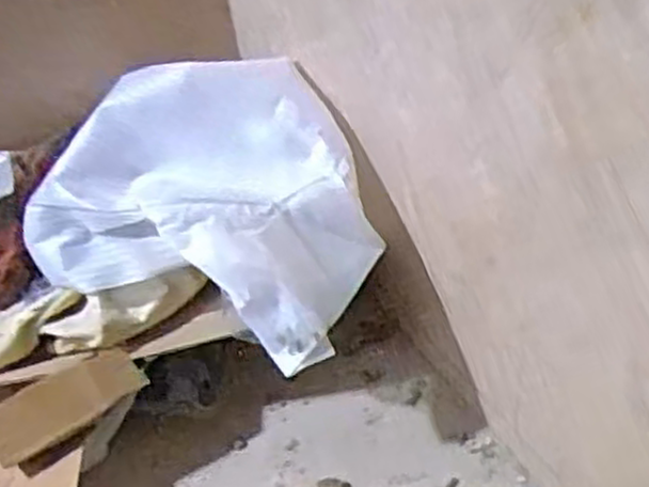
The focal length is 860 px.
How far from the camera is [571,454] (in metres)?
0.81

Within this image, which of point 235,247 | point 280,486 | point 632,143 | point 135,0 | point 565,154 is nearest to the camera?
point 632,143

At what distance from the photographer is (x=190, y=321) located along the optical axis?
35.10 inches

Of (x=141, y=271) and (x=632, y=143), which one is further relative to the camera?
(x=141, y=271)

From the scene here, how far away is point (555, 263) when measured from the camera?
726 mm

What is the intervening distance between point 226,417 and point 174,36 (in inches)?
19.15

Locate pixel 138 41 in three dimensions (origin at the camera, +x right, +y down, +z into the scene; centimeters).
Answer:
(-23.9, -26.0, 110.8)

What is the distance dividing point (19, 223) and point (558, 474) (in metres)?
0.60

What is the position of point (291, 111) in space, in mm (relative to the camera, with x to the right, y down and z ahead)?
(-32, -131, 853)

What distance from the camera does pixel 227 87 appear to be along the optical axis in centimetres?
84.9

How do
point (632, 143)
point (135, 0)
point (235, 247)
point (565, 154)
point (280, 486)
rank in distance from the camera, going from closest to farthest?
point (632, 143) → point (565, 154) → point (235, 247) → point (280, 486) → point (135, 0)

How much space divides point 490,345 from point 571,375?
92mm

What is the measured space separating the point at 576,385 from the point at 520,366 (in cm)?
6.3

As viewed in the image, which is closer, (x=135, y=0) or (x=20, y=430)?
(x=20, y=430)

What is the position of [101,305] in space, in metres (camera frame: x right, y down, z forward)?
(-0.228, 0.064, 0.888)

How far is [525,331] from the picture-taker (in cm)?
80.1

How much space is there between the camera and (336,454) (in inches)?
35.26

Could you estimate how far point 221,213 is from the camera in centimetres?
80.3

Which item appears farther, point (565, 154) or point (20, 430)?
point (20, 430)

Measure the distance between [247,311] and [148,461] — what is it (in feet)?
0.68

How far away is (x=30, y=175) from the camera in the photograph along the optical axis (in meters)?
0.91

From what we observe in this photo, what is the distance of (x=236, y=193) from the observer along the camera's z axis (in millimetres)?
812

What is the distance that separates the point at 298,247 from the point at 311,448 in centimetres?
23.3
